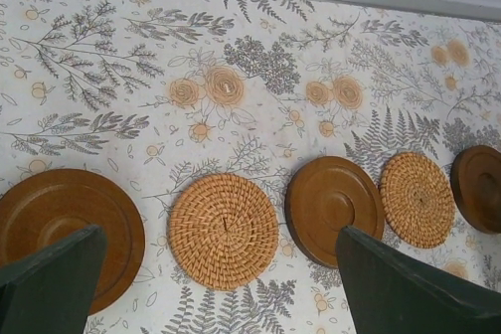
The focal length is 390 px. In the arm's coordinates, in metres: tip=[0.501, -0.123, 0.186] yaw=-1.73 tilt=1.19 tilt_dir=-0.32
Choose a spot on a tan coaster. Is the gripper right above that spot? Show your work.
Tan coaster: at (223, 231)
Where the gripper would land: (141, 266)
Gap right in the image ~ 0.067 m
Gap up in the image ~ 0.032 m
Image right, in the arm's axes = (cos(yaw), sin(yaw)) = (cos(-1.73), sin(-1.73)) = (-0.159, -0.987)
Image up, in the arm's axes = (-sin(yaw), cos(yaw)) = (0.987, -0.159)
Move = gap right * image right + gap up * image up = 0.067 * (-0.159, -0.987) + 0.032 * (0.987, -0.159) = (0.021, -0.071) m
Target = tip + move = (0.501, -0.123) + (0.021, -0.071) = (0.522, -0.194) m
Distance to move = sqrt(0.021**2 + (-0.071)**2) = 0.074 m
Lined up (within 0.02 m)? 0.074 >= 0.02, so no
